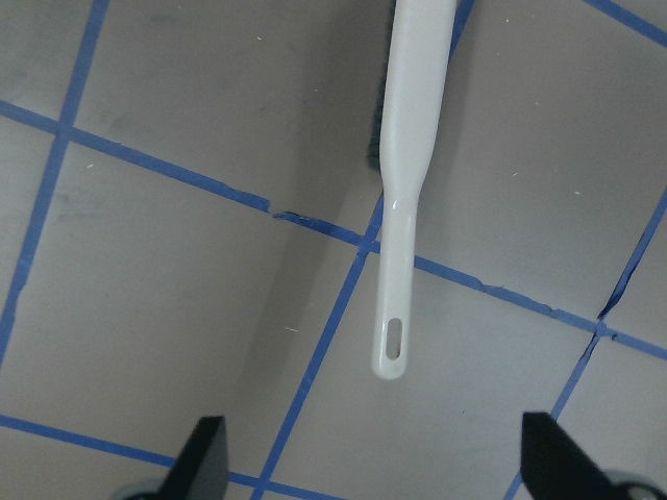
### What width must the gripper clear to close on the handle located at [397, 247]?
22 mm

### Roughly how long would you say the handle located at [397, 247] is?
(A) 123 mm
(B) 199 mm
A

